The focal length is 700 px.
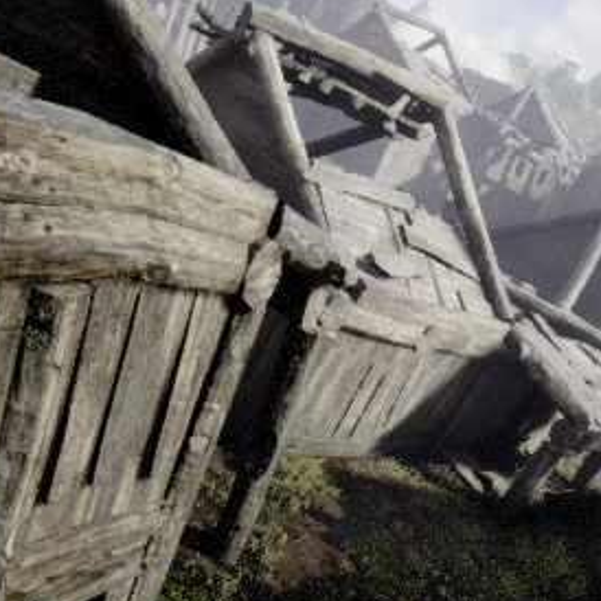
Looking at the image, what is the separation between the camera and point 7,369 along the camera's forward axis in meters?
3.87

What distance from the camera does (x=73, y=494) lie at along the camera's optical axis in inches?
196

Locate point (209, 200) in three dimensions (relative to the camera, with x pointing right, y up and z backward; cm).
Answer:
(-64, 66, -497)

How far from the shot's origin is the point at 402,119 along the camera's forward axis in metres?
14.7

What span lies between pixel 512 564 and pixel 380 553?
3.11m

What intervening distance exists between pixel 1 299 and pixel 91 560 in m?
3.00

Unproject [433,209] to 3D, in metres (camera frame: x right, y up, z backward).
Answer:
(7.19, 4.74, -40.86)

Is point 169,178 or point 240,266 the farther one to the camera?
point 240,266

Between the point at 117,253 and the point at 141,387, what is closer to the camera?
the point at 117,253

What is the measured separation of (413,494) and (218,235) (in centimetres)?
906

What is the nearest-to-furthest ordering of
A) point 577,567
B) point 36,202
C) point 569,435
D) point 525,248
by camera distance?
point 36,202 < point 577,567 < point 569,435 < point 525,248

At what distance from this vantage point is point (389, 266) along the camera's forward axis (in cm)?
1208

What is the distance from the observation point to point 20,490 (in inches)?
165

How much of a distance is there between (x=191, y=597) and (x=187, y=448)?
2.52 m

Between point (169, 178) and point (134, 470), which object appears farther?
point (134, 470)

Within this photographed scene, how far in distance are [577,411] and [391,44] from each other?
31123 mm

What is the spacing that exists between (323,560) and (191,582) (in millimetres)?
2348

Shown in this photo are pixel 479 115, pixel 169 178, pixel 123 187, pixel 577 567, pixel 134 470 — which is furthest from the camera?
pixel 479 115

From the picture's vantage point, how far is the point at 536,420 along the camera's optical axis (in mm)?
17140

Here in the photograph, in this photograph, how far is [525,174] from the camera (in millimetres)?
46661

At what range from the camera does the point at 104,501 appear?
5.40 m

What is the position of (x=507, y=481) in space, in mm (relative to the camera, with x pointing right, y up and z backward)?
(4365, -3874, -14775)

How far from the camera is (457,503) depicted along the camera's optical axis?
13.2m
